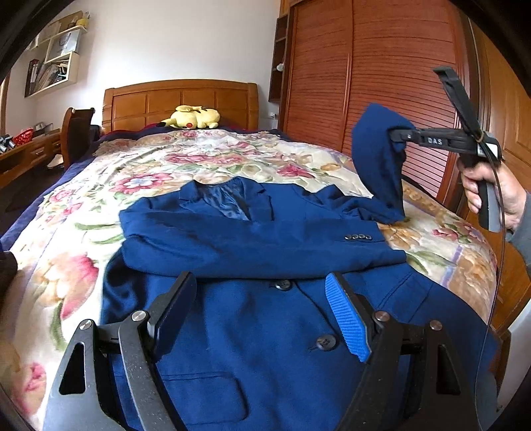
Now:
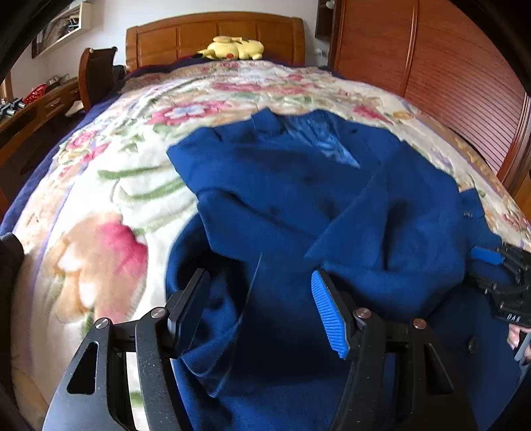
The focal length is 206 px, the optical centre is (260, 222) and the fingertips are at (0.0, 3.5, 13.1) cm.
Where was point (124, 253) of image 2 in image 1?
[85, 271]
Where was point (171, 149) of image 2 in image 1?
[120, 213]
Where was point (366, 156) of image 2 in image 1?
[262, 210]
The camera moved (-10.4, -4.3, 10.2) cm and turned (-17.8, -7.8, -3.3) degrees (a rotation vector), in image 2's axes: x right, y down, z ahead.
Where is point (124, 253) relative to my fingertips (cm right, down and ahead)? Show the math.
Match in image 1: (85, 271)
Lens distortion: too large to triangulate
Estimated depth ~ 15.4 cm
Right of the camera ~ -12.2 cm
Down from the camera ~ 2.8 cm
From the fingertips = (right, down, depth) - fingertips = (-12.2, 2.8, 15.4) - (0.0, 3.5, 13.1) = (-12.2, -0.7, 2.3) cm
Between the fingers? no
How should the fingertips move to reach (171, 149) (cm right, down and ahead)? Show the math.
Match in image 1: (120, 213)
Lens distortion: too large to triangulate
Estimated depth ~ 24.0 cm
Right of the camera ~ -11.6 cm
Down from the camera ~ -9.7 cm
From the fingertips = (right, down, depth) - fingertips = (-11.6, -9.7, 24.0) - (0.0, 3.5, 13.1) = (-11.6, -13.2, 10.9) cm
Between the fingers? no
